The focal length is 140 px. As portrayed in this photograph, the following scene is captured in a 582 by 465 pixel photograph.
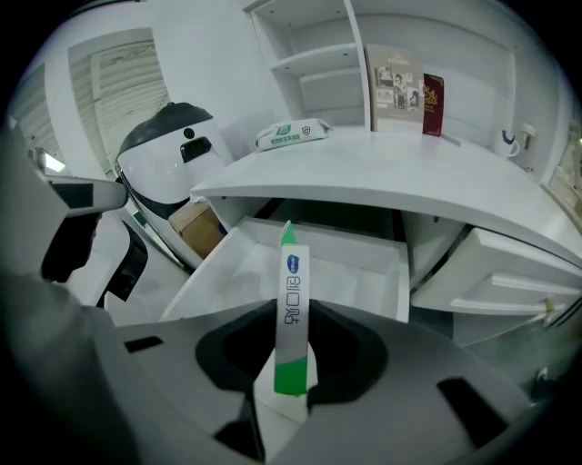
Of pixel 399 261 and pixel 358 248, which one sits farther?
pixel 358 248

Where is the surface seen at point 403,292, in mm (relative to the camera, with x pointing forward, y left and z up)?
(140, -139, -79)

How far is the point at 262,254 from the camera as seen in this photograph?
33.7cm

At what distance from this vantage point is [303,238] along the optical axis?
0.882 ft

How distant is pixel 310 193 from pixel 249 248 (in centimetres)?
27.5

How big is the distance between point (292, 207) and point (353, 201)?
1.485ft

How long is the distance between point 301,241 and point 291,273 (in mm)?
177

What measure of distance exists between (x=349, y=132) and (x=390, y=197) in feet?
1.24

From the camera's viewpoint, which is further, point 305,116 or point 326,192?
point 305,116

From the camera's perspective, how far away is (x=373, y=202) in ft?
0.33

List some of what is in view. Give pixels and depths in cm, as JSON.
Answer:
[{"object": "open drawer", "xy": [360, 264], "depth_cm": 24.9}]

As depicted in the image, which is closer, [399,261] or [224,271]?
[399,261]

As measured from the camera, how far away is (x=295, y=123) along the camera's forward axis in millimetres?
273

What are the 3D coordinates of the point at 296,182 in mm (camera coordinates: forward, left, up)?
(128, -1, 48)

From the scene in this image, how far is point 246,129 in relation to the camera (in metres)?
0.71

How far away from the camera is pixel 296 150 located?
24.3 centimetres

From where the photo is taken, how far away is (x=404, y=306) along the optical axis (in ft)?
0.43

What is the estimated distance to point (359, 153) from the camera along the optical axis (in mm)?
170
